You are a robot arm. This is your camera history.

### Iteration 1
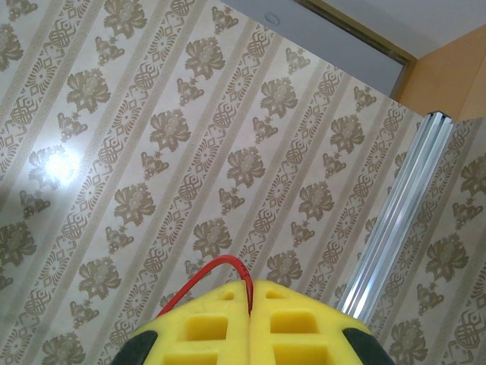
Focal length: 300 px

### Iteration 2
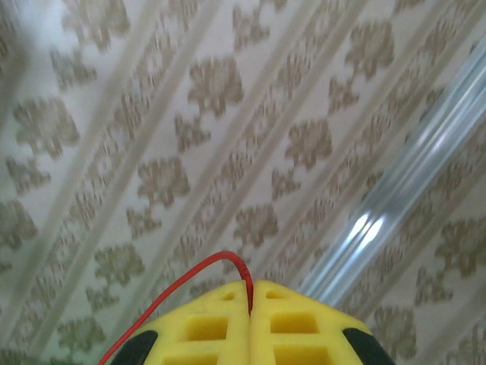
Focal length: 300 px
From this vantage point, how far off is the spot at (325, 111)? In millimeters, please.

About 378 millimeters

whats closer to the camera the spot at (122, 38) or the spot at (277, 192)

The spot at (122, 38)

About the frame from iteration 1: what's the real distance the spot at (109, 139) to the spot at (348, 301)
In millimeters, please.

About 500 millimeters

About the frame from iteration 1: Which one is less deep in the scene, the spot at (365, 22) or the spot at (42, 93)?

The spot at (42, 93)

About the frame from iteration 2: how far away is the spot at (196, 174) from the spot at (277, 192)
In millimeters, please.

About 113 millimeters

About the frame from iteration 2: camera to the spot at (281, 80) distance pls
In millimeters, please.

About 354 millimeters

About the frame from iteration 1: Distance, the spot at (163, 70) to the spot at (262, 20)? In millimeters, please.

About 2074 millimeters

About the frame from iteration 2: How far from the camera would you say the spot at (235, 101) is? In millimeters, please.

About 353 millimeters

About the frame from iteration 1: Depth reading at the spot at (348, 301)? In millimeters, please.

About 533 millimeters

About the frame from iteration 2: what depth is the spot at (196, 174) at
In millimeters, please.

About 377 millimeters

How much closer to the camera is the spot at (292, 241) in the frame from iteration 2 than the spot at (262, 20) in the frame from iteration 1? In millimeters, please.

1811 millimeters

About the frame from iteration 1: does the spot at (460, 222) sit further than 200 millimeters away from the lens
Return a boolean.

True

